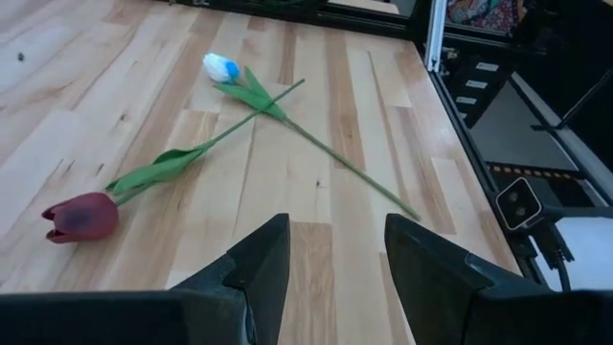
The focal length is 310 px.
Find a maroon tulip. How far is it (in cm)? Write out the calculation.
Position in the image: (83, 216)
Edge pixels: (77, 197), (85, 239)
Span in pixels = sqrt((85 - 77)^2 + (239 - 197)^2) = 43 px
Physical span: about 3.3 cm
Distance from the camera = focal length * physical span / span in pixels = 310 * 3.3 / 43 = 23.8 cm
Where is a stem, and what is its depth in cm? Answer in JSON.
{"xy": [290, 123], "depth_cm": 38.6}
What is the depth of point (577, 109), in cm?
204.8
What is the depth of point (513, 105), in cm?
227.4
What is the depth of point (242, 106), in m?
0.396
